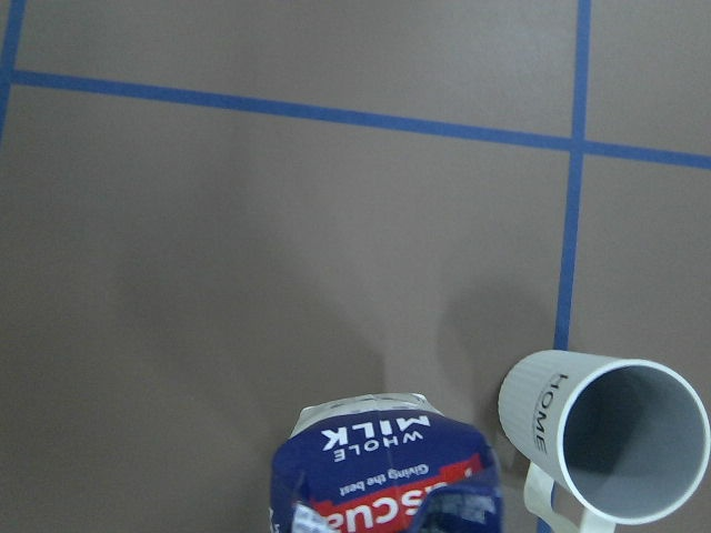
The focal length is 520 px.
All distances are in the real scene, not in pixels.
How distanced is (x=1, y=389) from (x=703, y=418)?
0.415 m

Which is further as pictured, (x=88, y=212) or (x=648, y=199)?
(x=648, y=199)

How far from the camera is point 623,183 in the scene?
37.0 cm

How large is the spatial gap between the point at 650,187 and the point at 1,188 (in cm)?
44.7

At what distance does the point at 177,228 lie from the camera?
345 millimetres

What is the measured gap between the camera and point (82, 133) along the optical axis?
345 mm

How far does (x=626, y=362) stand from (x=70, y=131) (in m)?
0.368

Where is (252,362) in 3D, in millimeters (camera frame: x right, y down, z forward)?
(-68, 62, 343)

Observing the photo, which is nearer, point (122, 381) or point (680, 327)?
point (122, 381)

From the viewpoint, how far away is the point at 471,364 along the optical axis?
1.161 ft

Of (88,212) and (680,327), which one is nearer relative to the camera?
(88,212)

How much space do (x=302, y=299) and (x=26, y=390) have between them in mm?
186

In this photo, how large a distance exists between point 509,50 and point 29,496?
44.1 centimetres

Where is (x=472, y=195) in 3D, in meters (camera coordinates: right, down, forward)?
(0.082, -0.051, 0.362)

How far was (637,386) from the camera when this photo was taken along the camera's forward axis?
0.315 meters

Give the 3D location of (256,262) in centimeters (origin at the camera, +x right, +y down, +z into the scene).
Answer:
(-6.7, -0.5, 34.7)

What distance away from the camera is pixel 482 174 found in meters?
0.363

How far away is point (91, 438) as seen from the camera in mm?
332

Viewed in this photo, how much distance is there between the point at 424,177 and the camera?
14.17 inches

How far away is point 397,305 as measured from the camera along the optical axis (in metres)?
0.353

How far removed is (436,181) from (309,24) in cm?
14.1
